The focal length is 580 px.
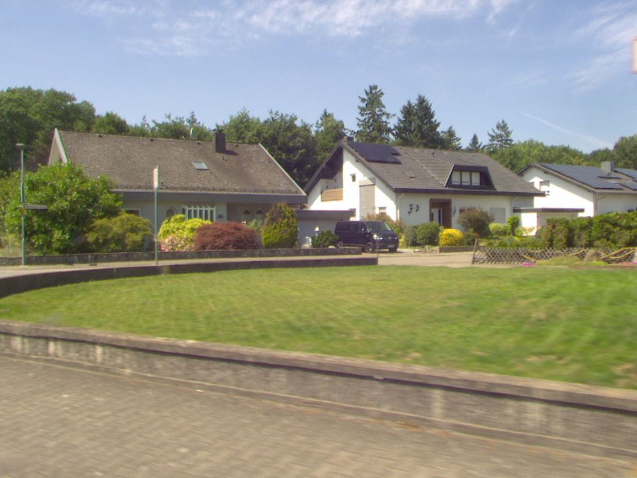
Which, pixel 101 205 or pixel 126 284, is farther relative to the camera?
pixel 101 205

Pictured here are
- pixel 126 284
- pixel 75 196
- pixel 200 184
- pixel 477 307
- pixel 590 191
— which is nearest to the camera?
pixel 477 307

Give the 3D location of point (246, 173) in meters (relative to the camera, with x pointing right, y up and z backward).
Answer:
(-4.77, 4.13, -38.71)

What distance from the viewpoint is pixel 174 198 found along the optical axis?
1325 inches

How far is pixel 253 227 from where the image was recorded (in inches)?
1349

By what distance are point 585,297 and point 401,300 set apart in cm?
296

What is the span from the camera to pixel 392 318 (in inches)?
335

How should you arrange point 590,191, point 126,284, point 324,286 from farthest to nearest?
point 590,191 > point 126,284 > point 324,286

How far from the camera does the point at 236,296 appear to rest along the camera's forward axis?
11955mm

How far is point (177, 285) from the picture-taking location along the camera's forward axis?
14.5m

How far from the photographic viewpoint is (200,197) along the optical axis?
3446 cm

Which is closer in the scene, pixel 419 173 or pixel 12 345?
pixel 12 345

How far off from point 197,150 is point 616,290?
113 ft

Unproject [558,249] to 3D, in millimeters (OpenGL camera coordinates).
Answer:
(9617, -418, -22878)

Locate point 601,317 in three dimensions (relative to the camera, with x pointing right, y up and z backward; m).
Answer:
(3.56, -0.95, -7.20)

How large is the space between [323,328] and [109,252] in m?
21.8

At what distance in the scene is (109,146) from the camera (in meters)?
36.9

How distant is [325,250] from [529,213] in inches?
936

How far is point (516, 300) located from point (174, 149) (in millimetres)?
33169

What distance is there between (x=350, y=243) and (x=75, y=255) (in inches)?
631

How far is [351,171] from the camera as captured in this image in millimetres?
48015

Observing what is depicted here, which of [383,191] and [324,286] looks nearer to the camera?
[324,286]

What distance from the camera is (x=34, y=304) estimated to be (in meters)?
11.7
